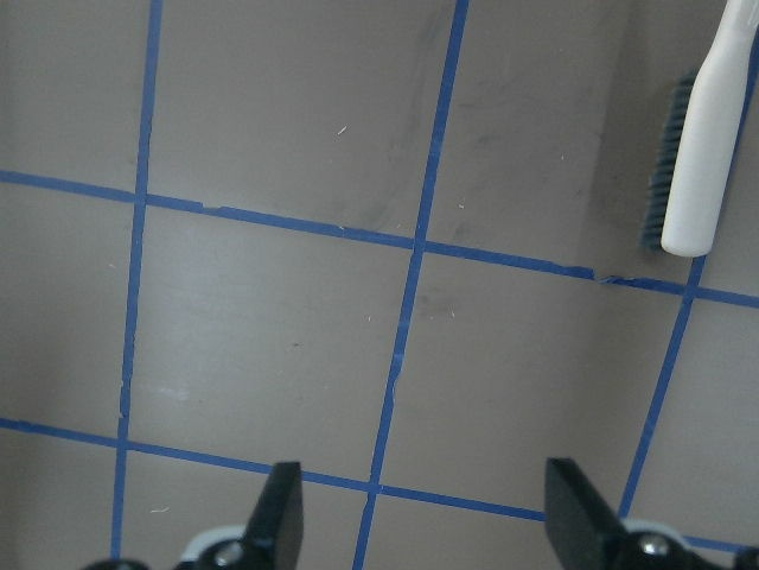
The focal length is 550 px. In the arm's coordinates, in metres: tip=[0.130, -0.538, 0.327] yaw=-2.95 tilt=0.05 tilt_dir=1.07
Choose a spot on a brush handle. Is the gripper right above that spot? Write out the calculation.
Brush handle: pixel (715, 106)
Going straight down, the gripper lands at: (410, 298)
Gap right in the image: about 0.214 m
Gap up in the image: about 0.144 m
Image right, in the arm's axes = (cos(yaw), sin(yaw)) = (cos(-2.95), sin(-2.95)) = (-0.982, -0.190)
Image up, in the arm's axes = (-sin(yaw), cos(yaw)) = (0.190, -0.982)
Move = gap right * image right + gap up * image up = 0.214 * (-0.982, -0.190) + 0.144 * (0.190, -0.982) = (-0.183, -0.182) m
Target = tip + move = (0.130, -0.538) + (-0.183, -0.182) = (-0.053, -0.720) m
Length of the move = sqrt((-0.183)^2 + (-0.182)^2) = 0.258 m
Lined up (within 0.02 m)? 0.258 >= 0.02, so no
